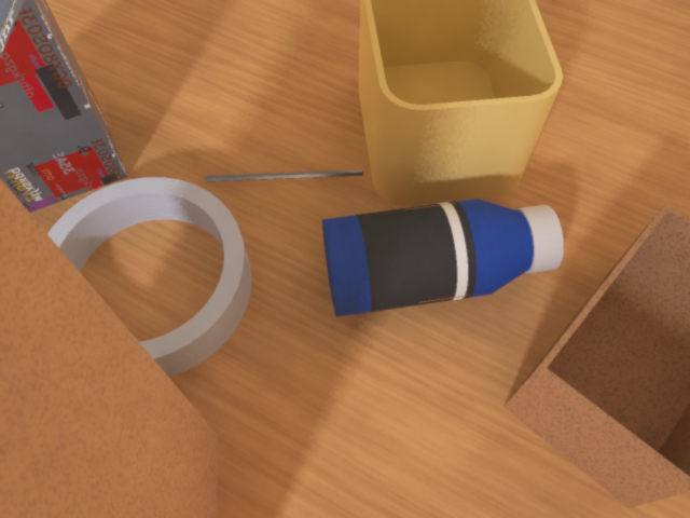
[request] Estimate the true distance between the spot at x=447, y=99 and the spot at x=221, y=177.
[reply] approximately 13.5 cm
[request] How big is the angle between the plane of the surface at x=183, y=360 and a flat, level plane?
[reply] approximately 90 deg
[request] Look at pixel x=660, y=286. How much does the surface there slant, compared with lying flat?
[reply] approximately 89 deg
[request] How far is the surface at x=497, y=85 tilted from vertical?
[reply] approximately 1 deg
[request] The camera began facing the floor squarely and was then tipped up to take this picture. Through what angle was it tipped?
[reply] approximately 28 deg
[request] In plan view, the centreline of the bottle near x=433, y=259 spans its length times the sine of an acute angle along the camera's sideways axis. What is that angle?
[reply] approximately 81 deg
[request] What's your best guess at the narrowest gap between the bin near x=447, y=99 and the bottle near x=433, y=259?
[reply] approximately 1.8 cm
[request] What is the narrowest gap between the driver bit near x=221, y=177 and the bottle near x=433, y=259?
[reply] approximately 4.4 cm
